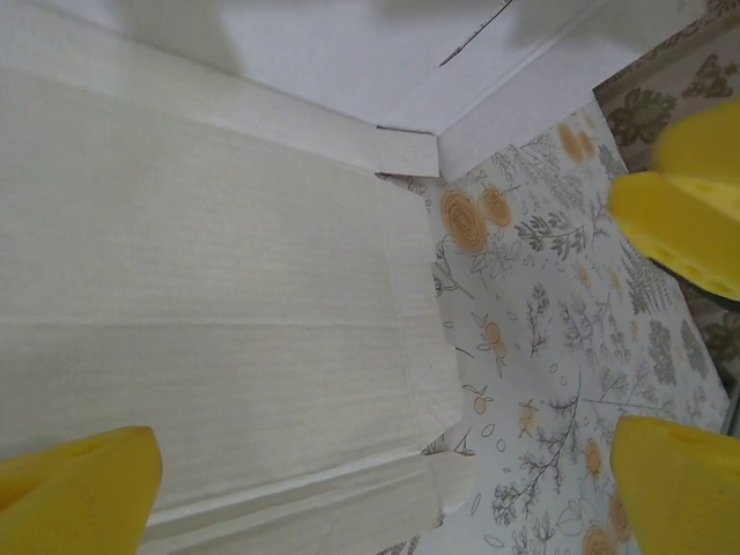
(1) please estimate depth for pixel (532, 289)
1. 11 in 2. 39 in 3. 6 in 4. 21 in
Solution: 1. 11 in
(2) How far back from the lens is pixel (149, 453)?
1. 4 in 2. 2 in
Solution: 1. 4 in
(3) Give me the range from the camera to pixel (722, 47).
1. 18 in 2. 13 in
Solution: 1. 18 in
